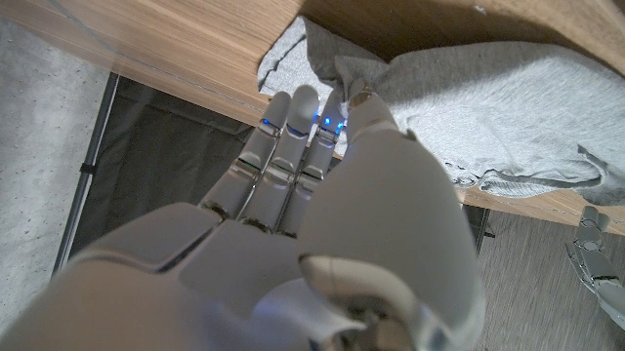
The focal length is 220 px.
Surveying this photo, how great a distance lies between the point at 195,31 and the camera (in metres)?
0.25

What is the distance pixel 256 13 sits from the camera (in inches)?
7.38

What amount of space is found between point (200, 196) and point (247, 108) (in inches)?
14.07

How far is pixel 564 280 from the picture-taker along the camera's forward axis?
1.40m

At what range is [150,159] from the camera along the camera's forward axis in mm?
681

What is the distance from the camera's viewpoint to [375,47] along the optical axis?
18.2 centimetres

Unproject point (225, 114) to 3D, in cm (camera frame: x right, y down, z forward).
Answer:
(-26.8, -19.7, 69.3)

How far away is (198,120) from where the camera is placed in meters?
0.71

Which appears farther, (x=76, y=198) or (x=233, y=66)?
(x=76, y=198)

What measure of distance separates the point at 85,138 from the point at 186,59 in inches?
22.06

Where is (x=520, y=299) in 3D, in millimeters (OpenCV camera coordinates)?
(1480, 767, 1507)

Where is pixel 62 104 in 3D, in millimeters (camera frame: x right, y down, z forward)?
(-681, -195, 597)

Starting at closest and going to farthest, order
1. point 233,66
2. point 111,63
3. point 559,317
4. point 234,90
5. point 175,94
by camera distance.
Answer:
point 233,66
point 234,90
point 111,63
point 175,94
point 559,317

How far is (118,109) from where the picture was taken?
0.65 metres

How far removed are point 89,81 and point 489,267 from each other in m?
2.44

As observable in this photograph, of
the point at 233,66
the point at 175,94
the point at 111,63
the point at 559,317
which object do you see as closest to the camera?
the point at 233,66

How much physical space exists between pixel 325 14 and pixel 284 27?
0.05 meters

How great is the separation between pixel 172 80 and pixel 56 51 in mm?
342

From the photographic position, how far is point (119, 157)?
65.9 centimetres

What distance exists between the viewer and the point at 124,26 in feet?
0.98

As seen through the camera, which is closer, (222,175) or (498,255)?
(222,175)

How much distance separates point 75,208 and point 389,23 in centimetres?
90.5

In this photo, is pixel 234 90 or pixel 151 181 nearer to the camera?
pixel 234 90
